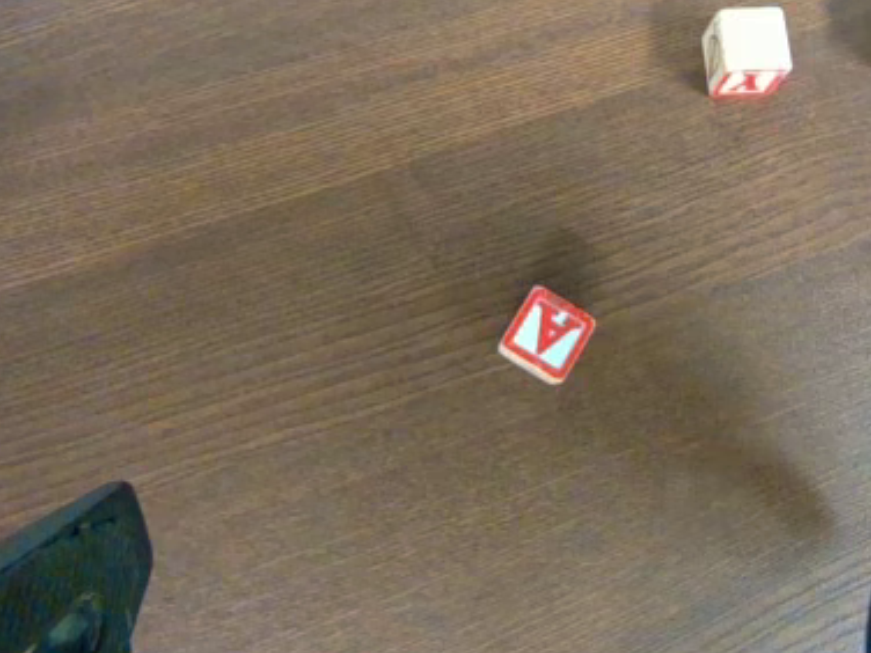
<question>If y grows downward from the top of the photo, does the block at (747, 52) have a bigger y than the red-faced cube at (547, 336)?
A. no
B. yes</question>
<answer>A. no</answer>
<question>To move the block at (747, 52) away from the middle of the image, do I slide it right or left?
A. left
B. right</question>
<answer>B. right</answer>
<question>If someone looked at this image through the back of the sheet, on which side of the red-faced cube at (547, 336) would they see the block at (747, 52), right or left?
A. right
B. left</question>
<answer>B. left</answer>
